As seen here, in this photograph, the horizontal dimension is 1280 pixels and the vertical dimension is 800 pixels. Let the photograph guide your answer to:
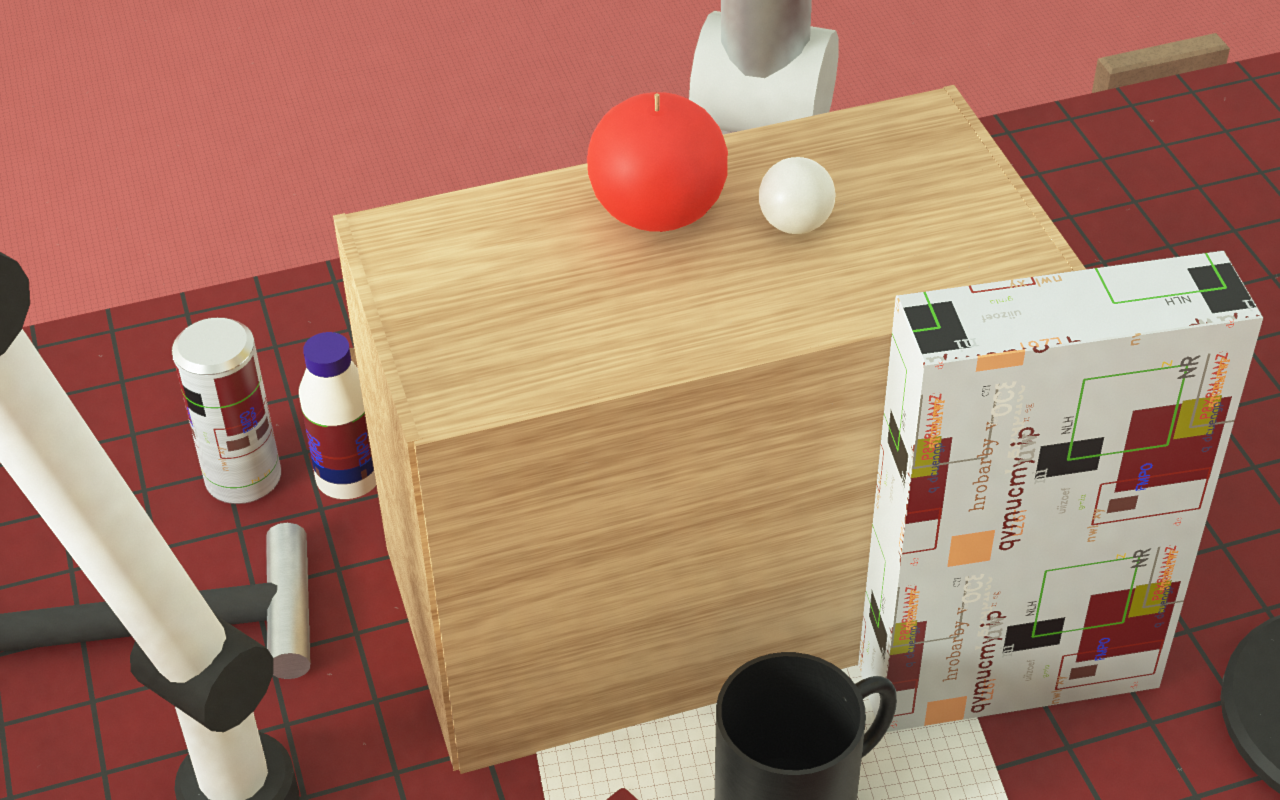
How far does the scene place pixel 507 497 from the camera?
1.073m

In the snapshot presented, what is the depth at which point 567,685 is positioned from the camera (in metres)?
1.205

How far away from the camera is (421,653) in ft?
4.177

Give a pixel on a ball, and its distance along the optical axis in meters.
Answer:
[797,195], 1.105 meters

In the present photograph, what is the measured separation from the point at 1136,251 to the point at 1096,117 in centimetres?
17.0

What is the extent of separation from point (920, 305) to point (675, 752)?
35.1 cm

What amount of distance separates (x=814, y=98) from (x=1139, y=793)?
0.527m

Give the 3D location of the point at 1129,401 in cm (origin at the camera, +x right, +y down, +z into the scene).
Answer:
(26.0, 0.1, 106.8)

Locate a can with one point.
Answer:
(227, 409)

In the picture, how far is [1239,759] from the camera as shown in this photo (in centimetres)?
123.2

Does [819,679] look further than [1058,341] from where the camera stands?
Yes

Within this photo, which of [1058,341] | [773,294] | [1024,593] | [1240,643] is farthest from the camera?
[1240,643]

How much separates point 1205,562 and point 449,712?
1.702ft

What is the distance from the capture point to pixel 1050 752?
1.238m

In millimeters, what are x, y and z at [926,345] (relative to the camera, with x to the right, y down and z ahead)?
(147, -28, 1029)

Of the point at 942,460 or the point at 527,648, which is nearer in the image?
the point at 942,460

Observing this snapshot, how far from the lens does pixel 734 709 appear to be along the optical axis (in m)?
1.171

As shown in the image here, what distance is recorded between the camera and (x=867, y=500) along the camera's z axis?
1.171 m

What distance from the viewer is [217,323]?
4.346ft
